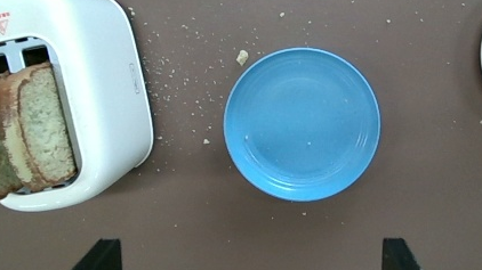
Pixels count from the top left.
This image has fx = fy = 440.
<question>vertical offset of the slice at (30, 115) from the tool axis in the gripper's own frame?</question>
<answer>It's 1.4 cm up.</answer>
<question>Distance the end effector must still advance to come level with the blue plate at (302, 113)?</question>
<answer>I'd say 41.6 cm.</answer>
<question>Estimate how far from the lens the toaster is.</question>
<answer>41.7 cm from the camera.</answer>
